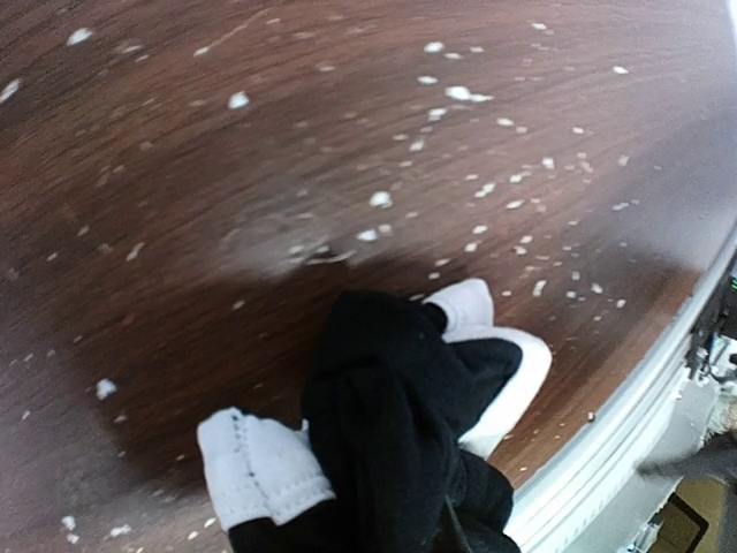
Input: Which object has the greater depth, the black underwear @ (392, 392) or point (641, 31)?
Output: point (641, 31)
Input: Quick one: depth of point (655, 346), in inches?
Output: 9.0 in
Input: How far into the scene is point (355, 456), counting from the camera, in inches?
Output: 2.6 in
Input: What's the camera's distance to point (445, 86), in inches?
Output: 3.8 in
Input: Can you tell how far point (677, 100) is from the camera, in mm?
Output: 173 mm
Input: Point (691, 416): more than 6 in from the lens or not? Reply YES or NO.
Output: YES
